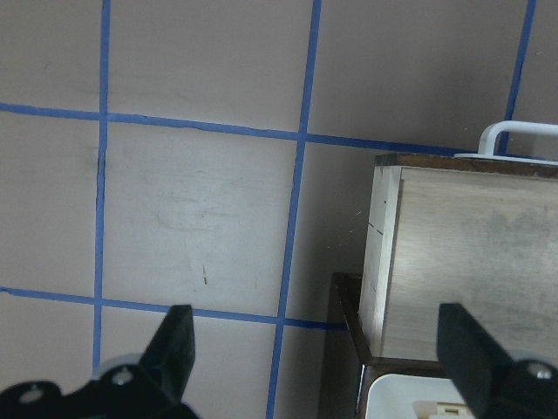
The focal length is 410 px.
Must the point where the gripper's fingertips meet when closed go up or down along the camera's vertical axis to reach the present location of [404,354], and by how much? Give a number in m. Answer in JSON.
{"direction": "down", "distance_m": 0.102}

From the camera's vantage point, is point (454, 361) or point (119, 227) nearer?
point (454, 361)

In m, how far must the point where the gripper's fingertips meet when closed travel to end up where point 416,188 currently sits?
0.248

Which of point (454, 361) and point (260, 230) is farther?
point (260, 230)

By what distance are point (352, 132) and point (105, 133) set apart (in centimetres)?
29.7

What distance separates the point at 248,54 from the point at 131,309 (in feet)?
1.156

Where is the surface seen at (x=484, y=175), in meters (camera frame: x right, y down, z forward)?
(0.180, -0.029, 0.370)

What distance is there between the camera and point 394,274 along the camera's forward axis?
38.4 cm

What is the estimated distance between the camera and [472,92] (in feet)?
1.561

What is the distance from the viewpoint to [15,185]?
504 millimetres

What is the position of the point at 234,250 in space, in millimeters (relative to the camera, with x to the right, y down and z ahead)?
(-66, 54, 514)

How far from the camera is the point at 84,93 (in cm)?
48.3

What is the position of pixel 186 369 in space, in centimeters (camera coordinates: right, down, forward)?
(-3.3, 5.3, 13.4)

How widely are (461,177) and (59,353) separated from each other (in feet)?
1.772

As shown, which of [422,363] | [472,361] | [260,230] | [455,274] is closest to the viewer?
[472,361]

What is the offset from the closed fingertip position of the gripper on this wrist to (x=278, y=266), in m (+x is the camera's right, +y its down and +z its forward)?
(-0.021, 0.035, 0.357)

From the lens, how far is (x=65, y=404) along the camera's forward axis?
9.6 cm

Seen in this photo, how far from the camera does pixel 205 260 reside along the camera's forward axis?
51.7cm

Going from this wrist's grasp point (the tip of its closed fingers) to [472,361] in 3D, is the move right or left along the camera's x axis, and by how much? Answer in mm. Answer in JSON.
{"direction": "right", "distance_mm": 42}

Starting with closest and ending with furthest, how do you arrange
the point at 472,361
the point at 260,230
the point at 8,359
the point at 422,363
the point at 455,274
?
the point at 472,361
the point at 422,363
the point at 455,274
the point at 260,230
the point at 8,359

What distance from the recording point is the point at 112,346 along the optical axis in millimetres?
539

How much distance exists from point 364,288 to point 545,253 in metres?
0.172

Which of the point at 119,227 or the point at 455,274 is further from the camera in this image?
the point at 119,227

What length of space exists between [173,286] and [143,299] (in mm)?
44

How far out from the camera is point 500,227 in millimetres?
378

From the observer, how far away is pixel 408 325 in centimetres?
38.9

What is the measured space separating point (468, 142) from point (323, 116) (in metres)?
0.177
